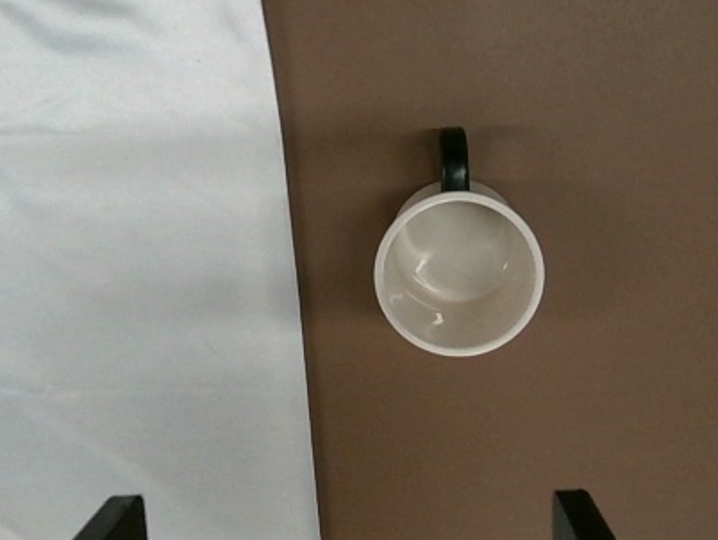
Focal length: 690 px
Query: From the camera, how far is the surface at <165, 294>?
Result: 49.6 centimeters
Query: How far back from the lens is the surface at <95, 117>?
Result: 46.7 centimeters
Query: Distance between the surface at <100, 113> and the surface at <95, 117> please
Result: 0.5 centimeters
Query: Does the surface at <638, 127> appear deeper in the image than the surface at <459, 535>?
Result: no
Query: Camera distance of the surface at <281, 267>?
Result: 48.1 centimeters
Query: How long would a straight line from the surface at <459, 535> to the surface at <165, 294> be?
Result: 28.3 centimeters
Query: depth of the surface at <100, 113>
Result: 46.6 centimeters
